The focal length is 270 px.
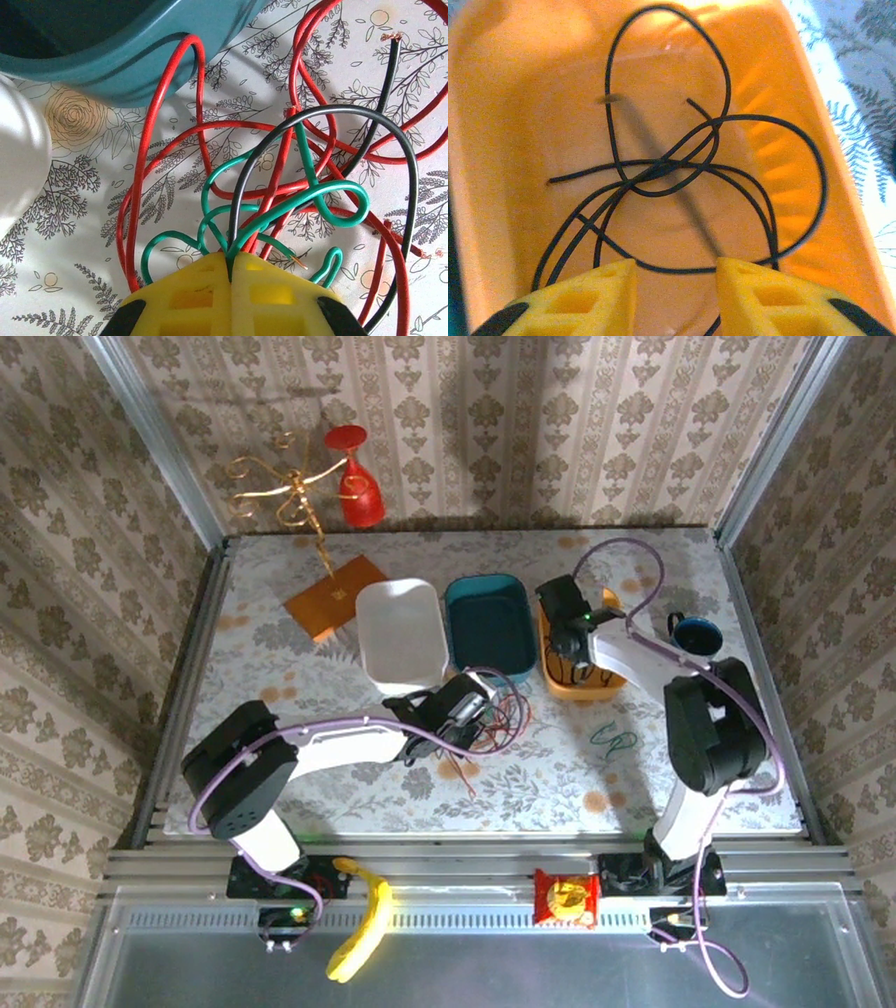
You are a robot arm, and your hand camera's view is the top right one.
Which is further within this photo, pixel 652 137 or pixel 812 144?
pixel 652 137

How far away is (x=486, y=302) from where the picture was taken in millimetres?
99

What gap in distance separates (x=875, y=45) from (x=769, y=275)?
240 mm

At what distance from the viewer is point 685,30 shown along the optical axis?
6.77 inches

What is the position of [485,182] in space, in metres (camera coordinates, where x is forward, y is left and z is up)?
(0.114, 0.080, -0.006)

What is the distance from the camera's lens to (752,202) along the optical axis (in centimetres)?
17.5

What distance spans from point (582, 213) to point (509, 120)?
0.066 metres

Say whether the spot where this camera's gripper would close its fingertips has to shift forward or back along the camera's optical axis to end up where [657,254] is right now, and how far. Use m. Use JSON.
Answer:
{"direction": "forward", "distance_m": 0.074}

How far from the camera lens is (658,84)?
18.7 centimetres

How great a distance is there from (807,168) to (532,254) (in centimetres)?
14.8

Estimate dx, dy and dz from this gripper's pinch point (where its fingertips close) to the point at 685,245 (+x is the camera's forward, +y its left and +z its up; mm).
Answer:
(77, -6, -13)

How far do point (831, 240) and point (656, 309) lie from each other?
0.343 ft

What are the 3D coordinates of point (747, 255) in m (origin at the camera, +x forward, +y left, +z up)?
(0.173, -0.047, -0.056)

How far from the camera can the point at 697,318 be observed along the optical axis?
163 mm

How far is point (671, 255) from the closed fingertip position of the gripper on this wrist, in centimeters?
7.7

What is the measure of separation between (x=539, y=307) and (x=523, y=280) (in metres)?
0.077

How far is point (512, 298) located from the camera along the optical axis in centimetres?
11.2

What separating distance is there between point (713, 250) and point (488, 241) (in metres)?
0.119

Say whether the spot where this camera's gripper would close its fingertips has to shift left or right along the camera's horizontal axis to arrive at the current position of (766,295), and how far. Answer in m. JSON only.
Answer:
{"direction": "right", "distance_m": 0.023}

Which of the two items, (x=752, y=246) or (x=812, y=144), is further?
(x=752, y=246)

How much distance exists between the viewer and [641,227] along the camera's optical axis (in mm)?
169

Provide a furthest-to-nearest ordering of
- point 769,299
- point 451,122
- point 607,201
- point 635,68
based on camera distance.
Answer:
1. point 635,68
2. point 607,201
3. point 451,122
4. point 769,299

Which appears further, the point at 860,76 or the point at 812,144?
the point at 860,76

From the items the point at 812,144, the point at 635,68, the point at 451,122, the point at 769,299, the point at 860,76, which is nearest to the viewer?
the point at 769,299

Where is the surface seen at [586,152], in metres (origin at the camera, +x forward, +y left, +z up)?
(0.172, 0.055, 0.010)

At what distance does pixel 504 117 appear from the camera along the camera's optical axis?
144 millimetres

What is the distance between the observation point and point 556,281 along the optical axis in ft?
0.514
